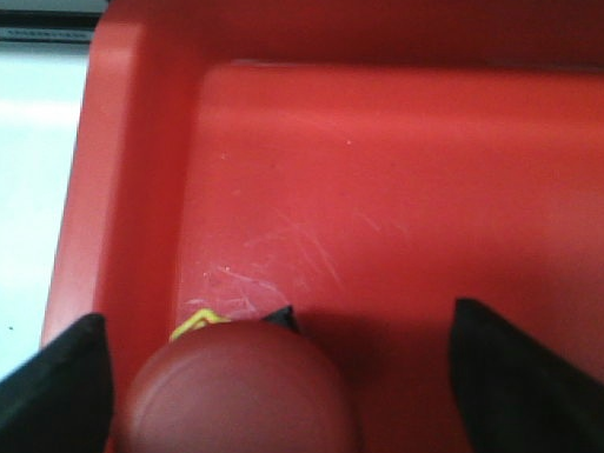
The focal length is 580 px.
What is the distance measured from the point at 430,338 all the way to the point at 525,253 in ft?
0.120

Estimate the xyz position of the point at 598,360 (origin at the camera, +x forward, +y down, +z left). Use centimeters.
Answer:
(16.2, 3.5, -7.9)

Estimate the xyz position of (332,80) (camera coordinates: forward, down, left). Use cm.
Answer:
(17.9, -4.6, -1.0)

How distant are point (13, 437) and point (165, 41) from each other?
0.117 metres

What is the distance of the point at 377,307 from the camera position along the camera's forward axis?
0.164 m

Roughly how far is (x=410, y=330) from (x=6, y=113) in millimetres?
143

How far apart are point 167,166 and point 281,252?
1.63 inches

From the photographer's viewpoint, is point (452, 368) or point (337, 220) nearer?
point (452, 368)

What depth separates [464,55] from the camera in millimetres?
171

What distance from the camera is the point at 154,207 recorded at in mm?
160

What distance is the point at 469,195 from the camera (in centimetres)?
17.2

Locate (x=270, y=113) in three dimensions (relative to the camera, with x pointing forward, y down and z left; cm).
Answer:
(17.8, -3.5, 1.0)

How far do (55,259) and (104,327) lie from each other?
0.045 metres

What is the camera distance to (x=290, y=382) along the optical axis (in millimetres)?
87

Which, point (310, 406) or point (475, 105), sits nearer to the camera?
point (310, 406)

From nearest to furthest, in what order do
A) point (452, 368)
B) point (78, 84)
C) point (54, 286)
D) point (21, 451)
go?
point (21, 451), point (452, 368), point (54, 286), point (78, 84)

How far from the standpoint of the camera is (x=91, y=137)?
0.149 metres

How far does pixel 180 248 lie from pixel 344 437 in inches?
3.80

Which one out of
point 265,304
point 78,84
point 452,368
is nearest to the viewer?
point 452,368

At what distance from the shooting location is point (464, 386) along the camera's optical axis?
11.1cm

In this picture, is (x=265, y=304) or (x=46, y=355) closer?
(x=46, y=355)

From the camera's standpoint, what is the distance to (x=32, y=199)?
0.177m

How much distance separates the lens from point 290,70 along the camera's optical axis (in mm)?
180
